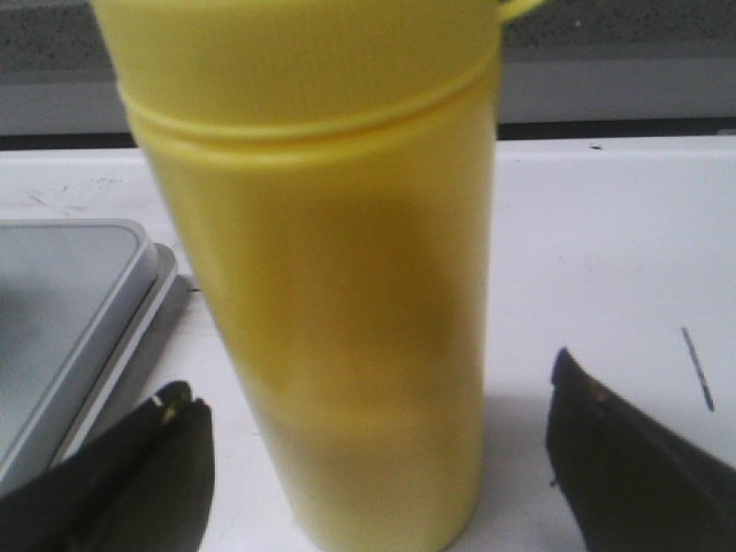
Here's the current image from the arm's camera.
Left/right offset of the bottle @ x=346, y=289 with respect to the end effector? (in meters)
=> left 0.005
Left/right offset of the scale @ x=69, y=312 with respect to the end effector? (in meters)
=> left 0.112
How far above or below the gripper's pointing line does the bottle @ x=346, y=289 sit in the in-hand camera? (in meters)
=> up 0.033
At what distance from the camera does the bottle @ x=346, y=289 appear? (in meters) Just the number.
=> 0.096
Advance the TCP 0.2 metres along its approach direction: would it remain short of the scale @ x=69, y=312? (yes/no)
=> no
